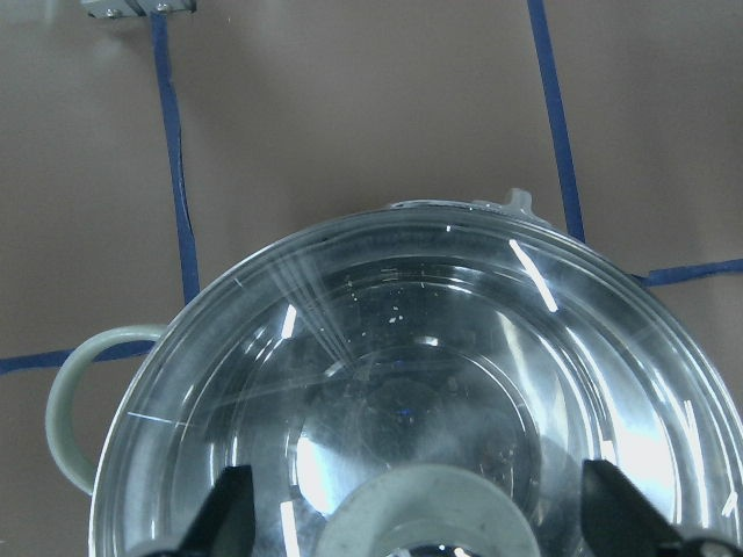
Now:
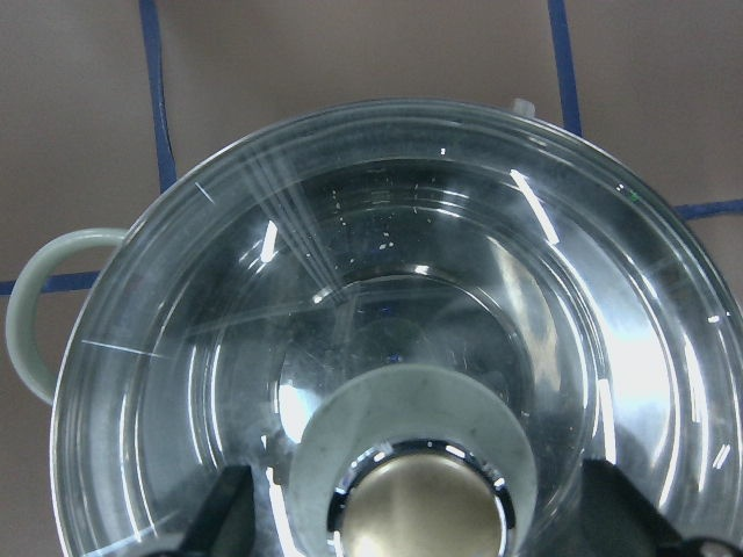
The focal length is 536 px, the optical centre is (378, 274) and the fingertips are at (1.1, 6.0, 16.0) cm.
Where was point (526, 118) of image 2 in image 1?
[522, 223]
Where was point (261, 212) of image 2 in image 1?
[285, 300]
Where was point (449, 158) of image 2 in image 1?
[455, 255]
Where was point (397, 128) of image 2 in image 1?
[405, 231]
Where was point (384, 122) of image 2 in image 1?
[393, 227]
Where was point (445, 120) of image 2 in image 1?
[448, 224]
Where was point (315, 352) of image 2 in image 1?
[330, 422]
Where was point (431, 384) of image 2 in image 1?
[442, 482]
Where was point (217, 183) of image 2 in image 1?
[248, 280]
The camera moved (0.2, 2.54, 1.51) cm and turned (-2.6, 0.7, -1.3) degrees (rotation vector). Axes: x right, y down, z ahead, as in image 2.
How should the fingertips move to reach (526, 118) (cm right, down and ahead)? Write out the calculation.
Match in image 1: (522, 223)
Lens distortion: small
With the camera's turn undone = (522, 223) rotated by (2.6, -0.7, 1.3) degrees = (517, 202)
Shift in y = 202 − 118 = 84 px
Pixels from centre = 202 − 274 = -72 px
Depth = (focal length × move down − pixels from centre × move ahead) ÷ shift = (536 × 2.54 − (-72) × 1.51) ÷ 84 = (1361.44 − (-108.72)) ÷ 84 = 1470.16 ÷ 84 = 17.5 cm
Right of the camera = (x − centre x) × depth ÷ focal length = (526 − 378) × 17.5 ÷ 536 = 4.8 cm
Down from the camera = (y − centre y) × depth ÷ focal length = (118 − 274) × 17.5 ÷ 536 = -5.1 cm
Offset = (right, down, depth) − fingertips = (4.8, -5.1, 17.5) − (1.1, 6.0, 16.0) = (3.7, -11.1, 1.5) cm
Between the fingers? no
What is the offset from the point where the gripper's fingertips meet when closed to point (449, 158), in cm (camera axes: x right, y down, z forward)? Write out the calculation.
Match in image 1: (455, 255)
Lens distortion: small
With the camera's turn undone = (455, 255) rotated by (2.6, -0.7, 1.3) degrees = (449, 232)
Shift in y = 232 − 158 = 74 px
Pixels from centre = 232 − 274 = -42 px
Depth = (focal length × move down − pixels from centre × move ahead) ÷ shift = (536 × 2.54 − (-42) × 1.51) ÷ 74 = (1361.44 − (-63.42)) ÷ 74 = 1424.86 ÷ 74 = 19.3 cm
Right of the camera = (x − centre x) × depth ÷ focal length = (449 − 378) × 19.3 ÷ 536 = 2.6 cm
Down from the camera = (y − centre y) × depth ÷ focal length = (158 − 274) × 19.3 ÷ 536 = -4.2 cm
Offset = (right, down, depth) − fingertips = (2.6, -4.2, 19.3) − (1.1, 6.0, 16.0) = (1.5, -10.2, 3.3) cm
Between the fingers? no
